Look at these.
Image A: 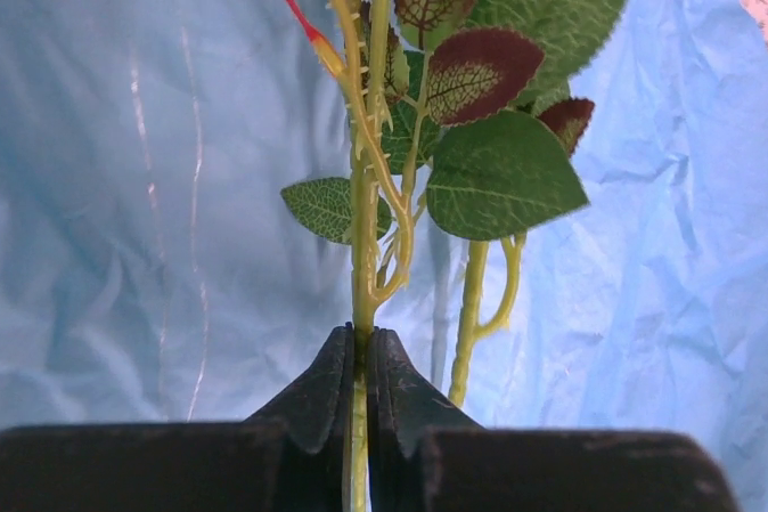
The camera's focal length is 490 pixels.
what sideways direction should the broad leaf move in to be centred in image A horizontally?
Left.

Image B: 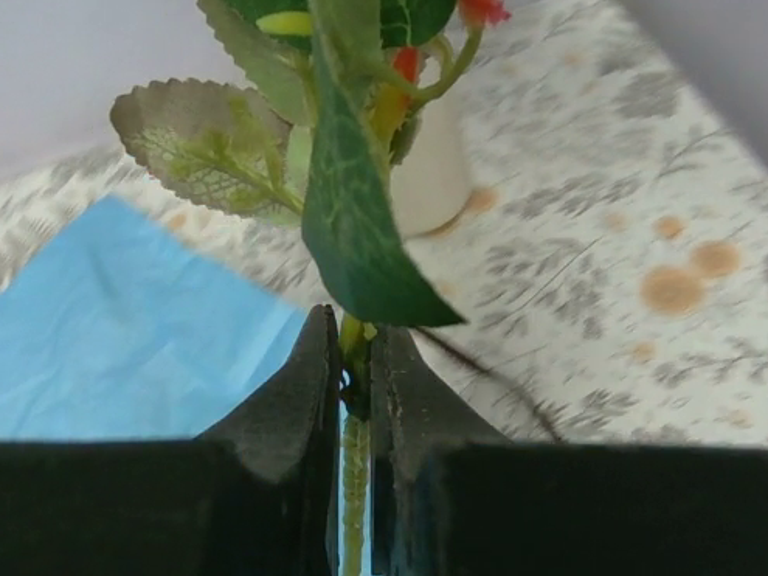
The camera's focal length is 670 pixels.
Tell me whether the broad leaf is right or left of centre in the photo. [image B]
Left.

